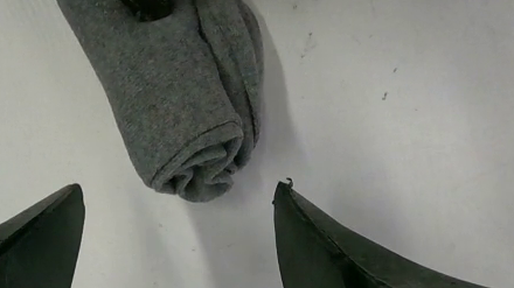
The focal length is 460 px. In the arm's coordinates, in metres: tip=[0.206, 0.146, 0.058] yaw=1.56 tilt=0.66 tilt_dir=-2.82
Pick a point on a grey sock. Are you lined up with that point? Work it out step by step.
Grey sock: at (179, 75)
Spot straight below the gripper: (186, 183)
Gap right in the image ≈ -0.002 m
Gap up in the image ≈ 0.037 m
Image right, in the arm's axes = (cos(yaw), sin(yaw)) = (cos(1.56), sin(1.56)) = (0.011, 1.000)
Image up, in the arm's axes = (-sin(yaw), cos(yaw)) = (-1.000, 0.011)
Move = gap right × image right + gap up × image up = -0.002 × (0.011, 1.000) + 0.037 × (-1.000, 0.011) = (-0.037, -0.002) m
Target = tip + move = (0.206, 0.146) + (-0.037, -0.002) = (0.169, 0.144) m
Distance to move = √((-0.037)² + (-0.002)²) = 0.037 m
Lined up (within 0.02 m)? 0.037 ≥ 0.02, so no
